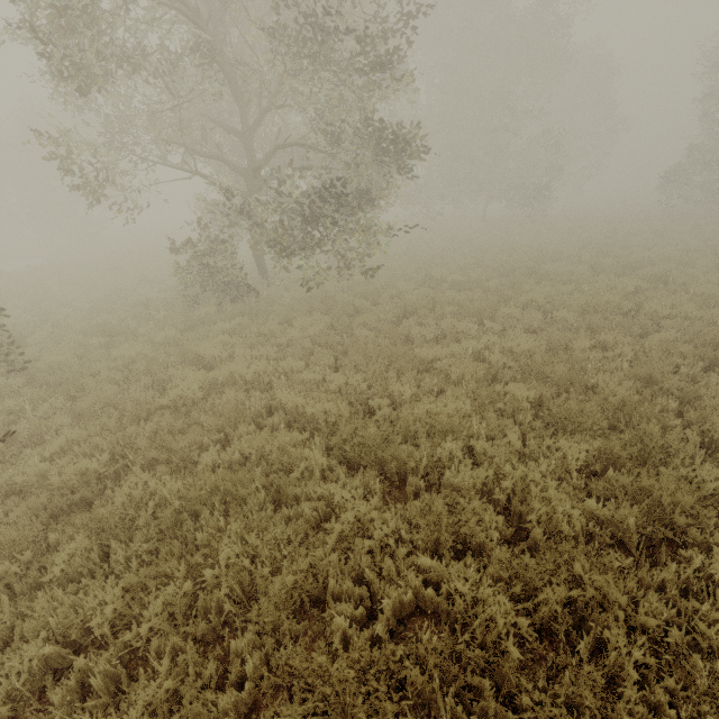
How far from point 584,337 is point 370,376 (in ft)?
16.1

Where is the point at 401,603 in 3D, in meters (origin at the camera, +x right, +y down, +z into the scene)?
(0.39, 2.26, 3.33)

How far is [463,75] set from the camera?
2542 centimetres

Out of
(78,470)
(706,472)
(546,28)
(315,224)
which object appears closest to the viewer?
(706,472)

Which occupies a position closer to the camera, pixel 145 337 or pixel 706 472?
pixel 706 472

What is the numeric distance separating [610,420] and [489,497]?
2497mm

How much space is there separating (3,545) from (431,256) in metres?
16.6

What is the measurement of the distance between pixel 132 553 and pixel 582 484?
5284 mm

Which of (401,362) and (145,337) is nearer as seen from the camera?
(401,362)

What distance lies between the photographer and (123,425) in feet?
18.4

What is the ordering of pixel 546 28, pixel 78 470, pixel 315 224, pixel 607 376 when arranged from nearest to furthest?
pixel 78 470 → pixel 607 376 → pixel 315 224 → pixel 546 28

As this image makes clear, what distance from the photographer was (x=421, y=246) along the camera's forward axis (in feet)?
66.3

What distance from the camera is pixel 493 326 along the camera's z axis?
28.6ft

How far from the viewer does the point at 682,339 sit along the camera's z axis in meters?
7.46

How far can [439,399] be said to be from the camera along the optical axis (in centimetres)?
600

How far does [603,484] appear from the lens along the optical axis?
4.43 meters

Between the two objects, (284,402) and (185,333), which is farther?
(185,333)

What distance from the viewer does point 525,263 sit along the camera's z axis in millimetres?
14258

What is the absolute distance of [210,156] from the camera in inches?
476

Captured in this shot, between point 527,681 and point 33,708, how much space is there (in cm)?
381

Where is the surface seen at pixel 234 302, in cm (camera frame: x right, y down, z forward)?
(-425, -193, 1221)
